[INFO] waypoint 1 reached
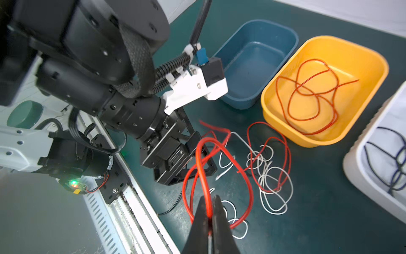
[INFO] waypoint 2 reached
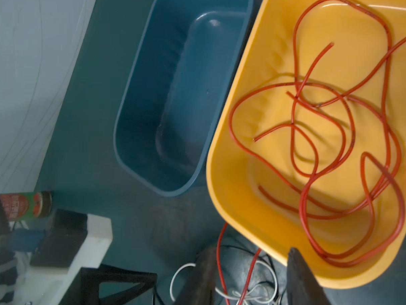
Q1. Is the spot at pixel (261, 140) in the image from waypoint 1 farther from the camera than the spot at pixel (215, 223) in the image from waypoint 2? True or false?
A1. True.

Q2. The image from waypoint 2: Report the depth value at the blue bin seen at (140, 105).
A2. 13.4 inches.

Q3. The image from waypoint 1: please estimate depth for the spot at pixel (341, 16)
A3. 17.1 inches.

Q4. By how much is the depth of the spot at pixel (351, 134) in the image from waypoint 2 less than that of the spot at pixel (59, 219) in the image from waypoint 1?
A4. 7.2 inches.

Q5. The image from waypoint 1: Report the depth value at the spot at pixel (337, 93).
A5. 13.4 inches.

